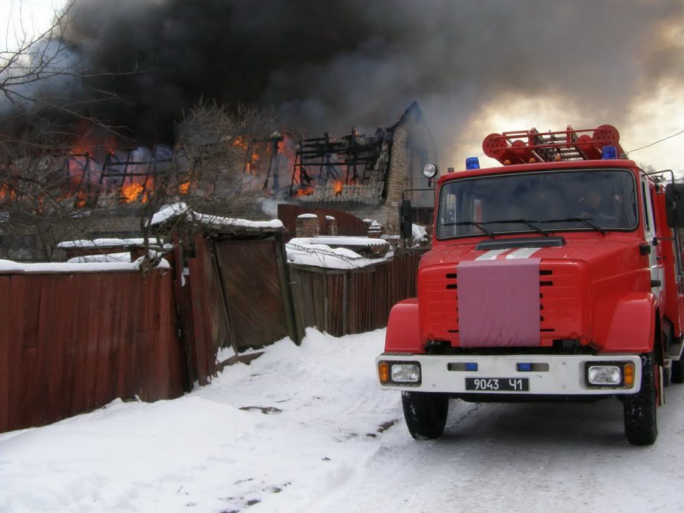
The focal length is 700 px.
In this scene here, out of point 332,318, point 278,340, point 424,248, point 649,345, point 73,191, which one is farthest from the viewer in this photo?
point 424,248

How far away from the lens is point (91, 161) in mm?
24011

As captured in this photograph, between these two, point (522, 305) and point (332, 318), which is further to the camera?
point (332, 318)

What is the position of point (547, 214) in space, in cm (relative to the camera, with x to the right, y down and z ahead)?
(184, -38, 620)

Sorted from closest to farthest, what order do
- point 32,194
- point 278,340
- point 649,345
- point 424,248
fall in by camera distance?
point 649,345 → point 32,194 → point 278,340 → point 424,248

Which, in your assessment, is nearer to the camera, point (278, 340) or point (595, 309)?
point (595, 309)

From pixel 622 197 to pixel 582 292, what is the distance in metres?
1.49

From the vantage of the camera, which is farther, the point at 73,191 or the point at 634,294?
the point at 73,191

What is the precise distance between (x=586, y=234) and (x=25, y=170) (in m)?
6.62

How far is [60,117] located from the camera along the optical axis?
9.86 meters

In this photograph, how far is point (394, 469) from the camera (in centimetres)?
552

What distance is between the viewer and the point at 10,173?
708cm

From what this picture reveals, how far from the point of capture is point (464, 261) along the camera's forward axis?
5519mm

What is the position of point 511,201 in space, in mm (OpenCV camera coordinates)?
(1550, -501, 6344)

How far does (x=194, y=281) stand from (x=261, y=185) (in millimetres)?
12995

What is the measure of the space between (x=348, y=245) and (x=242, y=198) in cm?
466

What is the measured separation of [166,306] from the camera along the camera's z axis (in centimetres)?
802

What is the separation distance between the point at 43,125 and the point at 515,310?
552 cm

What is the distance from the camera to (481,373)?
5284mm

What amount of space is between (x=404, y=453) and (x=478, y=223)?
2.17m

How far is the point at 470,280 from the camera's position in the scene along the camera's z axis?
5374mm

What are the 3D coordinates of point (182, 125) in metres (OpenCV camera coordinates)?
(-3.80, -3.12, 16.53)

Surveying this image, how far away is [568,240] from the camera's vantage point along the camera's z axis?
5.92 m
